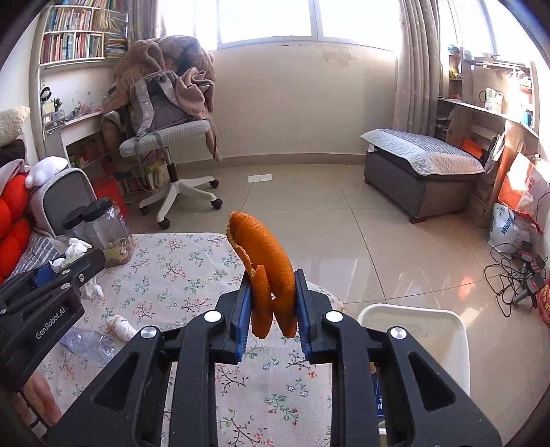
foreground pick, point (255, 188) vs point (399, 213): Point (399, 213)
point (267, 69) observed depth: 4.2 feet
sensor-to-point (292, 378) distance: 0.7 feet
